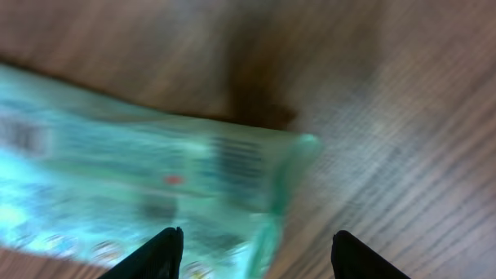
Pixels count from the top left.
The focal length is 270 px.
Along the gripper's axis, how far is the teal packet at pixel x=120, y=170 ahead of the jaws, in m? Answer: about 0.020 metres
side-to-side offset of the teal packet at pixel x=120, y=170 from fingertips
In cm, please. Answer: 5.6 centimetres left
